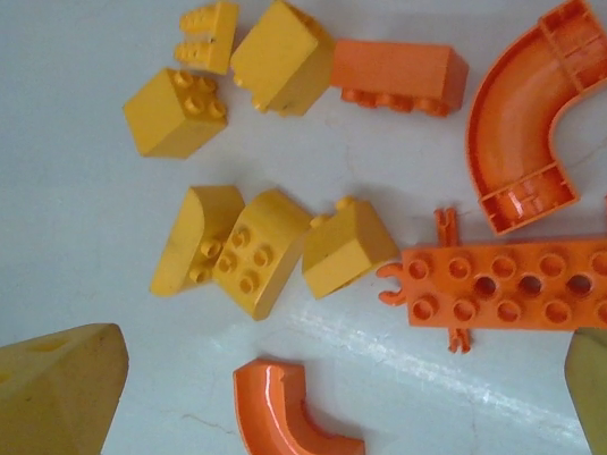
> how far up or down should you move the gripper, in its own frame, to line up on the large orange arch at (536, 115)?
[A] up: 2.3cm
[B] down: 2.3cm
A
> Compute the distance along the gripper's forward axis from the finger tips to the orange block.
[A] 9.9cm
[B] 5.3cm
A
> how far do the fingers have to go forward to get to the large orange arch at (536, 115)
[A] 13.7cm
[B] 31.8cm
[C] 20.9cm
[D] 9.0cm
D
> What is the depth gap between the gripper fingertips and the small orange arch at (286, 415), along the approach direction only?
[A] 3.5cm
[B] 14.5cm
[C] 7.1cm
C
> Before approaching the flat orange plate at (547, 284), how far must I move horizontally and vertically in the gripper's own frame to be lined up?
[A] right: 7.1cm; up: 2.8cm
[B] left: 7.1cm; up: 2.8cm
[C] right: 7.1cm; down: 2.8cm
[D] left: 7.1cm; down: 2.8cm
C
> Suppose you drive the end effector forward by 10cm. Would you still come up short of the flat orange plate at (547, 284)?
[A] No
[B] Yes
A
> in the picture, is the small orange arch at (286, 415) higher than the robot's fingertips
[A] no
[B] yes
A
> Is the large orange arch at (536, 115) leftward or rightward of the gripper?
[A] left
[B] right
B
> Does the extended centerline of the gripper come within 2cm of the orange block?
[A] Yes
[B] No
B
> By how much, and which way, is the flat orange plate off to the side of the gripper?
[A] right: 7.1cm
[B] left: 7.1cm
A
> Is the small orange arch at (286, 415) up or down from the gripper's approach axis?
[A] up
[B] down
B
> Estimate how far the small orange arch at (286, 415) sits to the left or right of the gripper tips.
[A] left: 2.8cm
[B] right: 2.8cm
A
